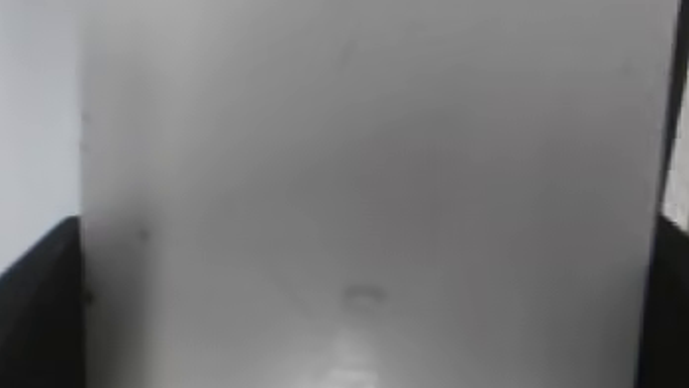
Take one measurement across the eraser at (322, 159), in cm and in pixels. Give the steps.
Physical span: about 6.2 cm
Opposite edges: (84, 159), (660, 159)
Span in the image = 660 - 84 = 576 px
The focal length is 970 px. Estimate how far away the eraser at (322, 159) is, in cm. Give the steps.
Distance = focal length * physical span / span in the image = 970 * 6.2 / 576 = 10.4 cm
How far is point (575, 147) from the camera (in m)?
0.104
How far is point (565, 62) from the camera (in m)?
0.102
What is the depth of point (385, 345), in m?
0.108
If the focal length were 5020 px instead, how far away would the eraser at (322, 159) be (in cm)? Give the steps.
Distance = focal length * physical span / span in the image = 5020 * 6.2 / 576 = 54.0 cm
